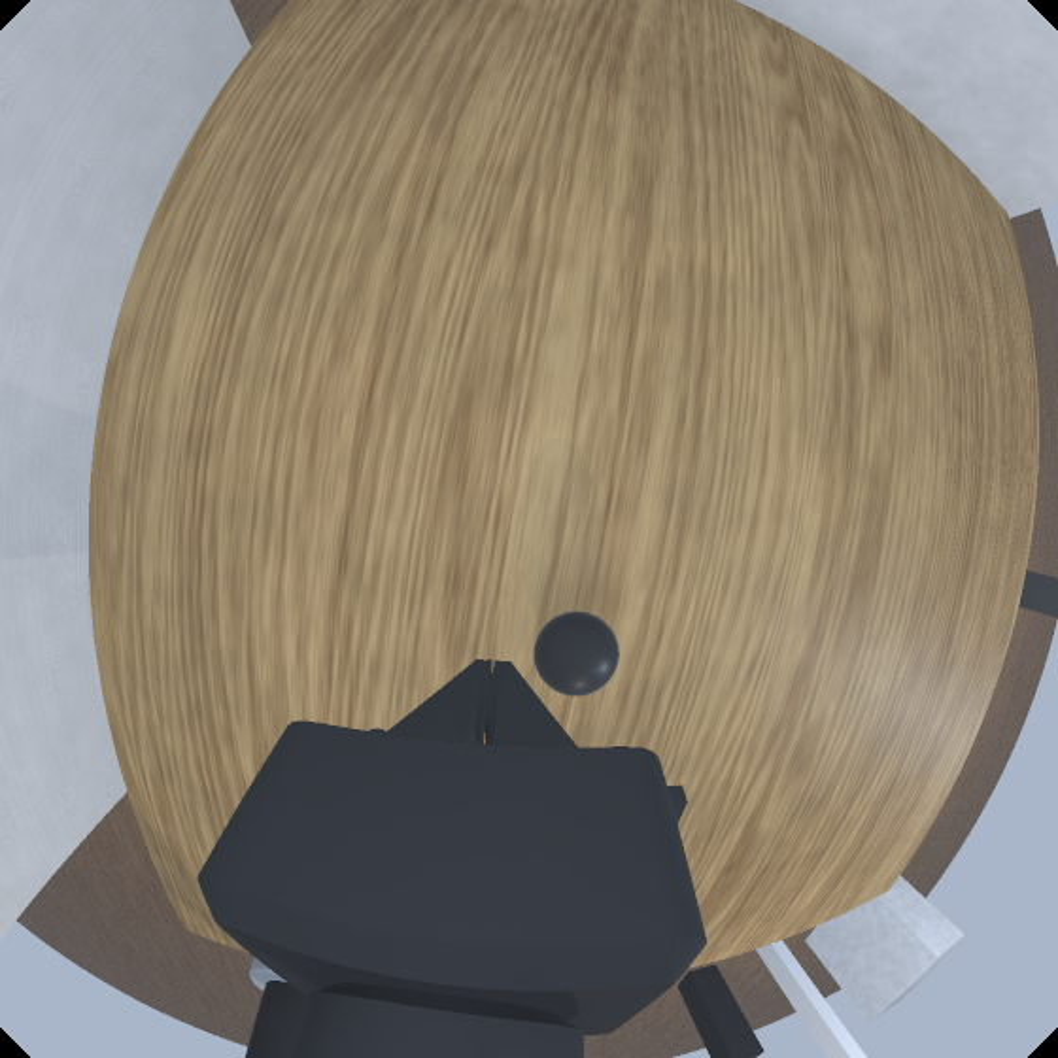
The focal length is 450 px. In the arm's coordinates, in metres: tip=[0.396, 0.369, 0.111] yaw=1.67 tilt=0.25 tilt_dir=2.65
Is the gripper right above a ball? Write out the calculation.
Ball: at (577, 654)
Going straight down, the gripper lands at: (482, 592)
Error right in the picture ≈ 0.041 m
Error up in the picture ≈ -0.018 m
Picture right, in the arm's axes = (cos(yaw), sin(yaw)) = (cos(1.67), sin(1.67)) = (-0.099, 0.995)
Picture up, in the arm's axes = (-sin(yaw), cos(yaw)) = (-0.995, -0.099)
Move = error right × picture right + error up × picture up = 0.041 × (-0.099, 0.995) + (-0.018) × (-0.995, -0.099) = (0.014, 0.043) m
Goal = tip + move = (0.396, 0.369) + (0.014, 0.043) = (0.410, 0.412) m
Distance to move = √(0.014² + 0.043²) = 0.045 m
Lined up (within 0.02 m)? 0.045 ≥ 0.02, so no
